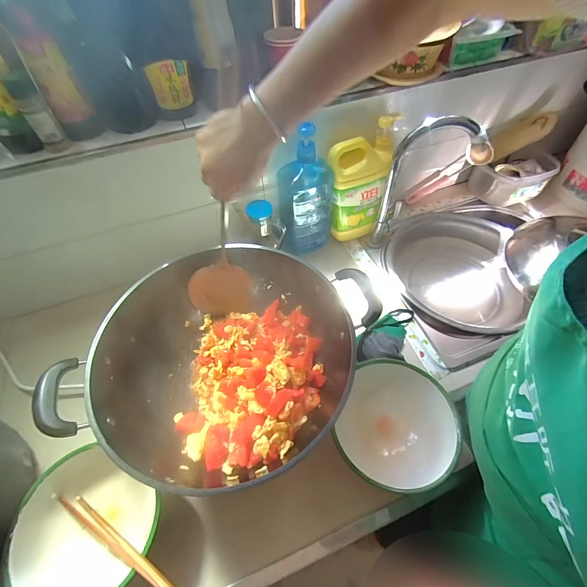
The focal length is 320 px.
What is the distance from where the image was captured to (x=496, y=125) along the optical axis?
77.3 centimetres

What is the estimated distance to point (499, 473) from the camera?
33.9cm

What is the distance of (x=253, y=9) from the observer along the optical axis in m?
0.49

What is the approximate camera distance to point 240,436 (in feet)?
1.30

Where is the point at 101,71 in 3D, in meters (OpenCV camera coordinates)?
(-0.274, -0.317, 0.449)

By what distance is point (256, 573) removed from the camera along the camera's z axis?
0.43m

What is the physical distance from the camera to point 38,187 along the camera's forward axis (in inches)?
20.15

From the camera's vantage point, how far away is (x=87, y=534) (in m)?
0.43

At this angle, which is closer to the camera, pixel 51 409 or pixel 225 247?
pixel 51 409

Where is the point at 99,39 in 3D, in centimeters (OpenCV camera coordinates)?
(-26.0, -34.2, 42.3)

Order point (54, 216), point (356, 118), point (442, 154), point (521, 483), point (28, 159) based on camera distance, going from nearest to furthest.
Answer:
point (521, 483) < point (28, 159) < point (54, 216) < point (356, 118) < point (442, 154)

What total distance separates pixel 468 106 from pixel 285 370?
70.9cm

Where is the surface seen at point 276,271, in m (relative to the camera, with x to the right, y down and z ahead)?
(-0.028, -0.038, 0.538)

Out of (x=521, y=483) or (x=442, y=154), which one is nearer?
(x=521, y=483)

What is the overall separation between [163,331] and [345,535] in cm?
40.9

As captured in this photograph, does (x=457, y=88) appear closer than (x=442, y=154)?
Yes

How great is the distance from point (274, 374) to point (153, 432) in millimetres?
176

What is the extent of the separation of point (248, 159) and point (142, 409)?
0.36 m

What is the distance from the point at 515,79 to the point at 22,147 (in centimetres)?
94.9

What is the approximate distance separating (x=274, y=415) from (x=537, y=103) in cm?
94.4

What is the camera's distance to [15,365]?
594mm

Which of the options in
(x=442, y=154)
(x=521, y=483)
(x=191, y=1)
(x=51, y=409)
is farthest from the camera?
(x=442, y=154)

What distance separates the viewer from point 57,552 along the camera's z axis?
1.326 feet
